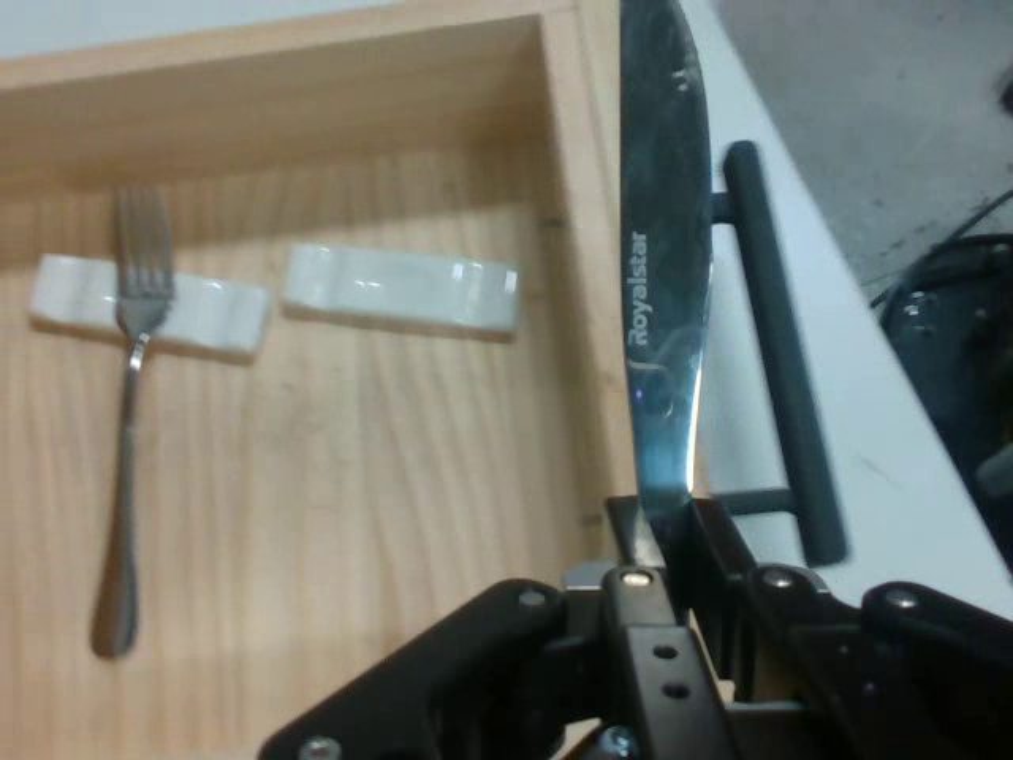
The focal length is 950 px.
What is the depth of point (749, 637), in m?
0.134
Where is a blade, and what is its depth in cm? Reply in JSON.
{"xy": [667, 146], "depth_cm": 16.9}
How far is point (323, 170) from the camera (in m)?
0.464
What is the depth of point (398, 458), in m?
0.421
